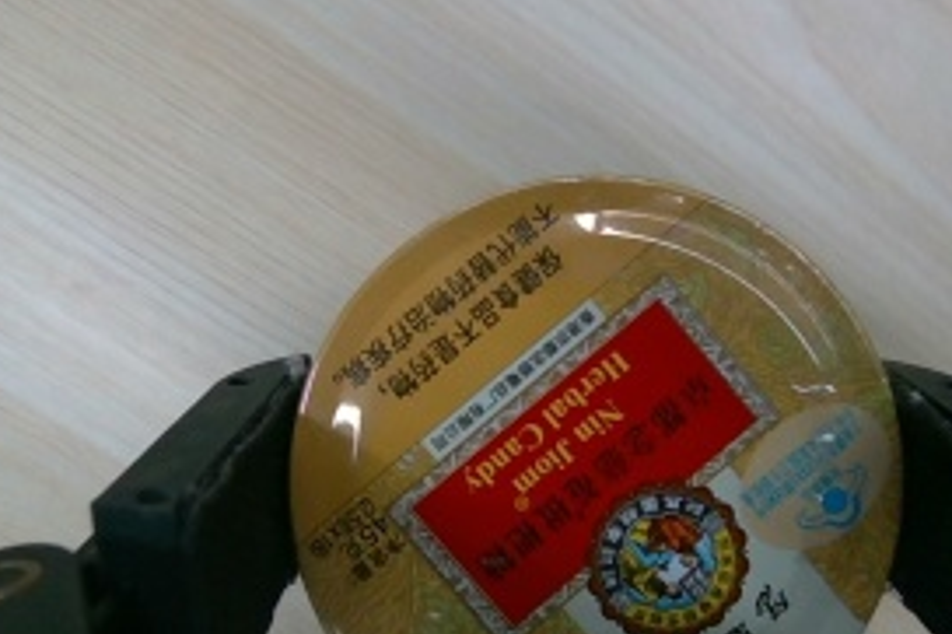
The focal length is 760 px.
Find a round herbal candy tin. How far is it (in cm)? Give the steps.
Location: (596, 474)
Opposite edges: (295, 476), (897, 476)
Apparent size = 897 - 295 = 602 px
True size ≈ 6.1 cm
Depth = focal length * true size / apparent size = 760 * 6.1 / 602 = 7.7 cm
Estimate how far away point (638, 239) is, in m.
0.076
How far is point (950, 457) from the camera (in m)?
0.076
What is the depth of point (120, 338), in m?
0.140
